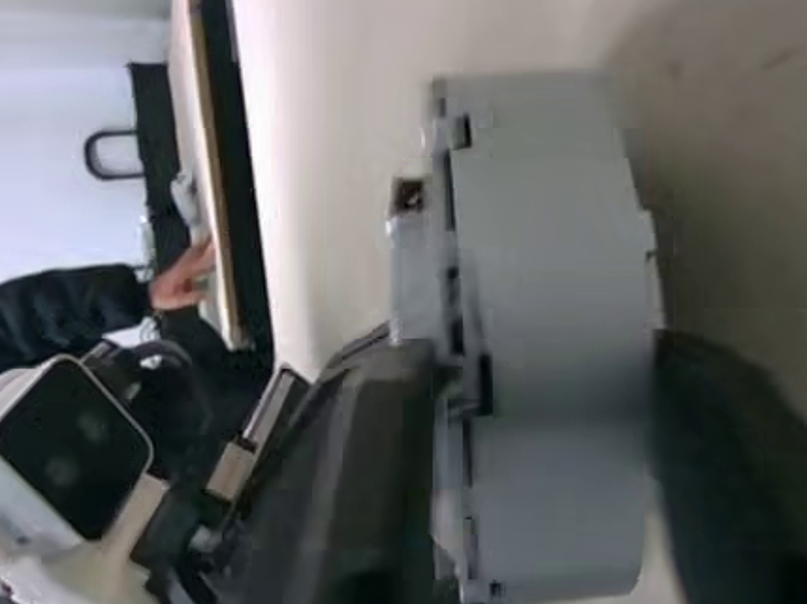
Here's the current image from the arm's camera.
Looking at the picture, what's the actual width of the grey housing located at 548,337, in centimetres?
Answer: about 2.7 centimetres
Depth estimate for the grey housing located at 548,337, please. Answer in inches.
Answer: about 3.5 inches
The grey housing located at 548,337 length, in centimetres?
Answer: about 7.8 centimetres
